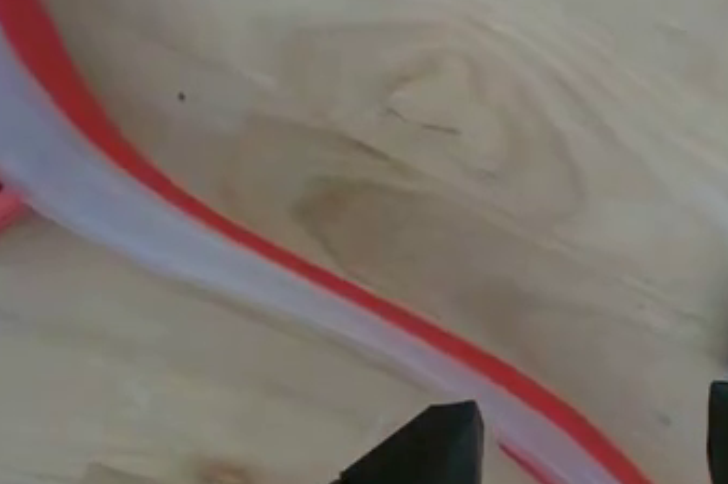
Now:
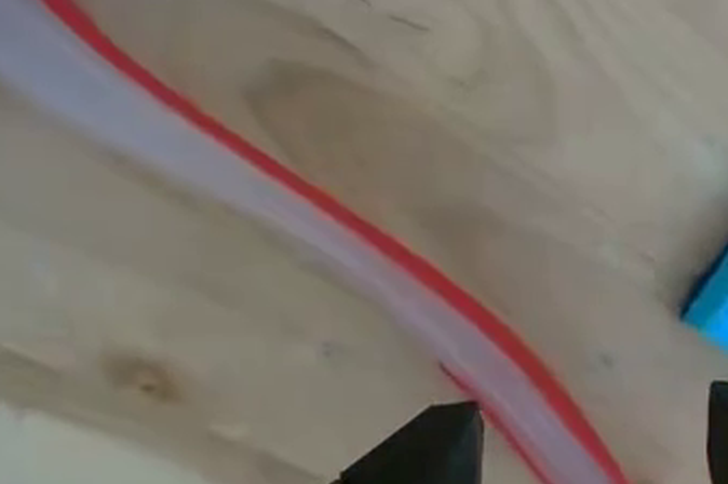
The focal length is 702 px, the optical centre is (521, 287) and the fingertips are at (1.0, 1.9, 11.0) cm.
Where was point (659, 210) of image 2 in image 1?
[699, 269]
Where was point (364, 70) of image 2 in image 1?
[400, 175]
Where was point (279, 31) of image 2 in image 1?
[321, 151]
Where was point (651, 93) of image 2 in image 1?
[676, 160]
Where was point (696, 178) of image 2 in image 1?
out of view
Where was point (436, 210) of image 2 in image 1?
[478, 294]
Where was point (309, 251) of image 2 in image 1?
[368, 350]
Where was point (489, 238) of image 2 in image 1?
[530, 313]
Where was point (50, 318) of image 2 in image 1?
[142, 433]
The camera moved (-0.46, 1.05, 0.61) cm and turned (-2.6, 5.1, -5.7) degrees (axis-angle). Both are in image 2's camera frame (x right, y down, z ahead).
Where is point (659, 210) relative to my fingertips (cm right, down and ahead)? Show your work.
Match in image 1: (699, 269)
Lens distortion: small
Without the rotation = (699, 269) rotated by (2.6, -5.1, 5.7) degrees = (637, 252)
Disparity in y = 252 - 210 = 42 px
Pixels from centre = 252 - 287 = -35 px
Depth = (focal length · move down - pixels from centre · move ahead) / disparity = (702 · 1.05 - (-35) · 0.61) / 42 = (737.1 - (-21.35)) / 42 = 758.45 / 42 = 18.1 cm
Right of the camera = (x - centre x) · depth / focal length = (659 - 521) · 18.1 / 702 = 3.6 cm
Down from the camera = (y - centre y) · depth / focal length = (210 - 287) · 18.1 / 702 = -2.0 cm
From the fingertips = (right, down, depth) - fingertips = (3.6, -2.0, 18.1) - (1.0, 1.9, 11.0) = (2.6, -3.9, 7.1) cm
Would closing now pinch that exact spot? no
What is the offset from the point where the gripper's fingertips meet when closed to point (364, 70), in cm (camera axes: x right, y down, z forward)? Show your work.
Match in image 1: (400, 175)
Lens distortion: small
Without the rotation = (400, 175) rotated by (2.6, -5.1, 5.7) degrees = (347, 125)
Disparity in y = 125 - 70 = 55 px
Pixels from centre = 125 - 287 = -162 px
Depth = (focal length · move down - pixels from centre · move ahead) / disparity = (702 · 1.05 - (-162) · 0.61) / 55 = (737.1 - (-98.82)) / 55 = 835.92 / 55 = 15.2 cm
Right of the camera = (x - centre x) · depth / focal length = (364 - 521) · 15.2 / 702 = -3.4 cm
Down from the camera = (y - centre y) · depth / focal length = (70 - 287) · 15.2 / 702 = -4.7 cm
From the fingertips = (right, down, depth) - fingertips = (-3.4, -4.7, 15.2) - (1.0, 1.9, 11.0) = (-4.4, -6.6, 4.2) cm
Would closing now pinch that exact spot? no
